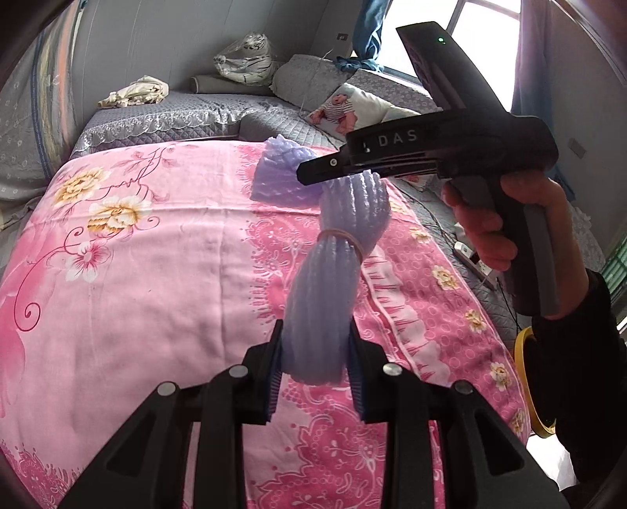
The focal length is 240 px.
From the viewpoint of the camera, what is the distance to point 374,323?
0.795ft

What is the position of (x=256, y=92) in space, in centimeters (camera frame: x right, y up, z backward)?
(-49.2, 147.9, -161.8)

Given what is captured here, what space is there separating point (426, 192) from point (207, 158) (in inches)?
40.24

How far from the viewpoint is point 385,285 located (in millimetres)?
288

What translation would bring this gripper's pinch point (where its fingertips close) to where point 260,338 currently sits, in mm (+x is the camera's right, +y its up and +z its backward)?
(-47, -28, -69)

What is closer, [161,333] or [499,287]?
[161,333]

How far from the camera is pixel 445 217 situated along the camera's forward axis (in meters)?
0.885

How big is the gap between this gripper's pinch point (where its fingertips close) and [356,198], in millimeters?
84

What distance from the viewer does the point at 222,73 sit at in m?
1.368

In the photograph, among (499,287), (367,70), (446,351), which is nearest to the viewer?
(446,351)

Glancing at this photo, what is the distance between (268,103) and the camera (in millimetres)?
1405

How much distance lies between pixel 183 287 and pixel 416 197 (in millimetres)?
954

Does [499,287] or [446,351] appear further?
[499,287]

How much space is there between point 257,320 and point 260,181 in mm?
119

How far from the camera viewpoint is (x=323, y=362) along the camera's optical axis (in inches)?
3.99

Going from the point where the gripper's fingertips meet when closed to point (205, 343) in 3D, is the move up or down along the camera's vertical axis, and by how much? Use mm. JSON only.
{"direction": "down", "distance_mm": 29}

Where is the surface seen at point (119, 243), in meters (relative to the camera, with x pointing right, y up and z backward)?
(-0.216, 0.025, -0.204)

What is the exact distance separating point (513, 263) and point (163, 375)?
267 mm

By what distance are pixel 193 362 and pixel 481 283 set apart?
0.749 meters

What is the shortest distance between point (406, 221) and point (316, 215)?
0.556 feet

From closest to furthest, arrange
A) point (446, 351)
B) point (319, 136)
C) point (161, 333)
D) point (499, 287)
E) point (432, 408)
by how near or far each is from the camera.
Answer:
point (432, 408)
point (161, 333)
point (446, 351)
point (499, 287)
point (319, 136)

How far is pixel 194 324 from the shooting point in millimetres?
188

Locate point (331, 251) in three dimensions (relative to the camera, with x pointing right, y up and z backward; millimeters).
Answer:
(9, 8, -120)

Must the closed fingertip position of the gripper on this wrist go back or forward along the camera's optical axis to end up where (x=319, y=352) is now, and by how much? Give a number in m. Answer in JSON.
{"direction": "back", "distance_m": 0.029}

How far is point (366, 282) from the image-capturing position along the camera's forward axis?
0.924 ft

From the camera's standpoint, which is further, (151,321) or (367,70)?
(367,70)

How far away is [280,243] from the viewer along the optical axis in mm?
281
